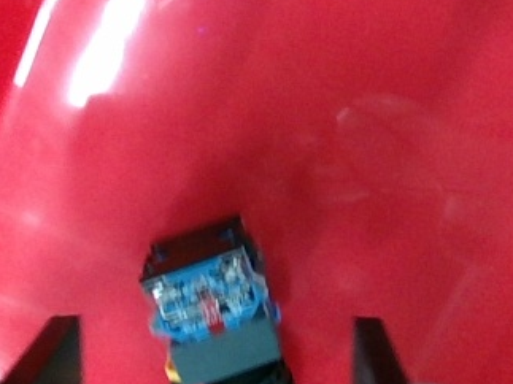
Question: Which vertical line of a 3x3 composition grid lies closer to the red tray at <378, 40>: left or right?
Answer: Right

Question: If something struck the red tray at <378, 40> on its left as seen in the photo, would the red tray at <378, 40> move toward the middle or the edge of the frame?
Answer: The edge

